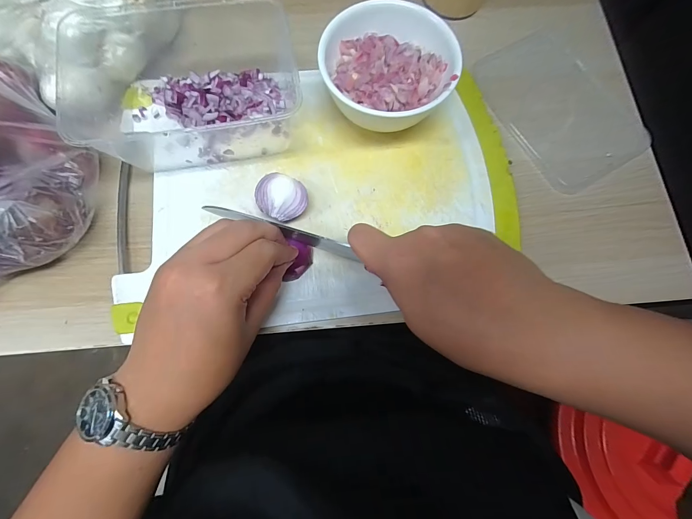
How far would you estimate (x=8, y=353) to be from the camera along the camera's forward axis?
9.76 inches

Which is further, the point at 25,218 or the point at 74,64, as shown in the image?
the point at 74,64

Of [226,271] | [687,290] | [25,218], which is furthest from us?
[687,290]

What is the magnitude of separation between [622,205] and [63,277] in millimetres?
520

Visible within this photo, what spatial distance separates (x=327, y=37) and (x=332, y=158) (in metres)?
0.096

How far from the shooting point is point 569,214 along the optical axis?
0.305 m

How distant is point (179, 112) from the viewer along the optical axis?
28.6 centimetres

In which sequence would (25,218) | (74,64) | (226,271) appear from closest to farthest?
(226,271) < (25,218) < (74,64)

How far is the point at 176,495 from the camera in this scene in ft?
0.647

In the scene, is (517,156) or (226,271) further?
(517,156)

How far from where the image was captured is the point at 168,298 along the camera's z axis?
0.166m

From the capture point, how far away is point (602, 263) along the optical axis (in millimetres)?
288

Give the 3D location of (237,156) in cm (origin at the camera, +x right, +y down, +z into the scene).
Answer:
(-10.1, -9.6, 28.8)

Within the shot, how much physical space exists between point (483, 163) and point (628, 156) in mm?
153

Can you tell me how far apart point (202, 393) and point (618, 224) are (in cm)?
38.2

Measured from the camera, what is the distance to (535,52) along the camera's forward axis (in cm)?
33.6

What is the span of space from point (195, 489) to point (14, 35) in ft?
1.299

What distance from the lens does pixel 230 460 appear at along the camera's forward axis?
20.6 centimetres

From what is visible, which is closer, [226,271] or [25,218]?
[226,271]

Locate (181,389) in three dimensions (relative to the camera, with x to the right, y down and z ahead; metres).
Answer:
(-0.094, 0.074, 0.177)

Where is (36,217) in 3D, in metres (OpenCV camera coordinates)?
(-0.228, -0.031, 0.228)

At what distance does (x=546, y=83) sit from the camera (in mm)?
337

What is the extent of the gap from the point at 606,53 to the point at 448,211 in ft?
0.902
